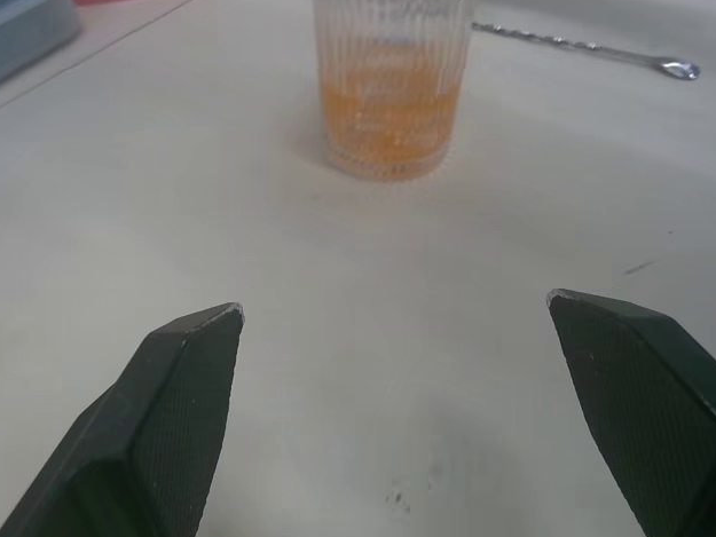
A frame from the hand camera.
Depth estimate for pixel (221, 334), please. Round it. 9 cm
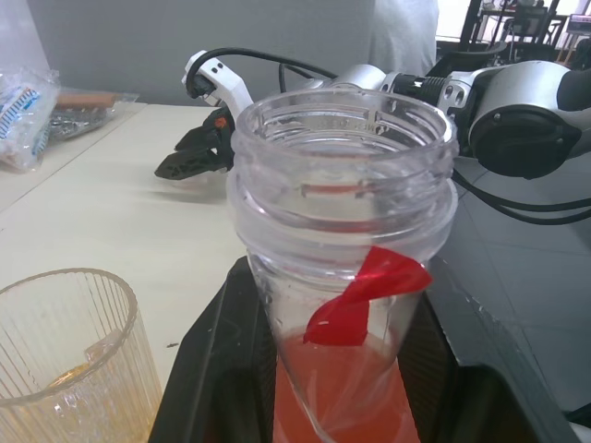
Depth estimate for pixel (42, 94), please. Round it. 44 cm
